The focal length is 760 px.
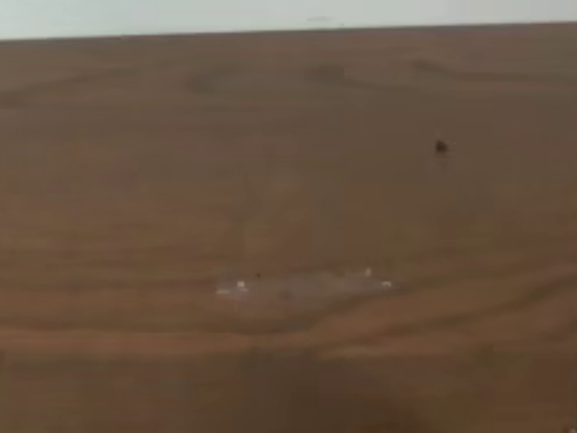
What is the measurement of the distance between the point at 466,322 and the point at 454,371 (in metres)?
0.030

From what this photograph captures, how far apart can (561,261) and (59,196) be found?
0.259m

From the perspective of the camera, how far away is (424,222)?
0.402 m

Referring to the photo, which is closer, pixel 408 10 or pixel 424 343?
pixel 424 343

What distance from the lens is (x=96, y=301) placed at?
344mm

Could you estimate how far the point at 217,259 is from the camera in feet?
1.221

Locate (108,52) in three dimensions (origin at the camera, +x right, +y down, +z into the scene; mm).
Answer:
(-138, -126, 559)

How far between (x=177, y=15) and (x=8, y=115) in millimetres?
173

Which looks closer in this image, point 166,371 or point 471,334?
point 166,371

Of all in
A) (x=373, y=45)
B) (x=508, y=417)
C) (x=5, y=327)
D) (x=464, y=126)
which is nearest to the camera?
(x=508, y=417)

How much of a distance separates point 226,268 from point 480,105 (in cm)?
22.8

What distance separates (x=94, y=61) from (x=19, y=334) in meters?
0.280

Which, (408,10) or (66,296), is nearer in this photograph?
(66,296)

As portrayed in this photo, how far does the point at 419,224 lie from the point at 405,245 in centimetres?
2.0

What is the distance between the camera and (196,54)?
55.7 centimetres

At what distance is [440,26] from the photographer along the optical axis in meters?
0.609

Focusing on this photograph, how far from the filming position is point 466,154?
456mm

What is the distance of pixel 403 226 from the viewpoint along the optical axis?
1.306 ft

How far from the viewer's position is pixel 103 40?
0.579 metres

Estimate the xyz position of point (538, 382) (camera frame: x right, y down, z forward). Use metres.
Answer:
(0.097, 0.065, 0.320)

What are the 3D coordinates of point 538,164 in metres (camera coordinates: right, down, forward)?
(0.140, -0.031, 0.448)

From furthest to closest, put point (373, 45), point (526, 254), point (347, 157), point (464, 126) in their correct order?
1. point (373, 45)
2. point (464, 126)
3. point (347, 157)
4. point (526, 254)

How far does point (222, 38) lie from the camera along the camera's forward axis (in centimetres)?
58.6
